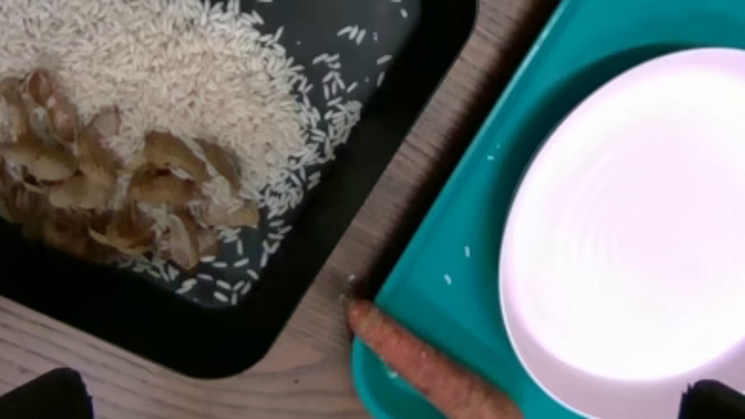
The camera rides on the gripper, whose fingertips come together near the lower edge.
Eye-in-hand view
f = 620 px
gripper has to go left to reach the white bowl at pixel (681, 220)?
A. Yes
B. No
B.
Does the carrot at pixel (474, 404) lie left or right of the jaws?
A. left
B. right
B.
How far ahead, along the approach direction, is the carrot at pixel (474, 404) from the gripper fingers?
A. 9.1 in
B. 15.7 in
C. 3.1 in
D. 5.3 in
D.
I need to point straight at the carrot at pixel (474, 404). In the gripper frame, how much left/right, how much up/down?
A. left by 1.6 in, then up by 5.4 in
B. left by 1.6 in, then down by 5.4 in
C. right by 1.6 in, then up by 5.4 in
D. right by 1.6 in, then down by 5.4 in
D.
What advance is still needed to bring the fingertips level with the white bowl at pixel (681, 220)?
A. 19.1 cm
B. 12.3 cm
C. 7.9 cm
A.
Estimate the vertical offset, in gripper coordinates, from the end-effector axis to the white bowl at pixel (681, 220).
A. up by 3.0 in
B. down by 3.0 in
B.
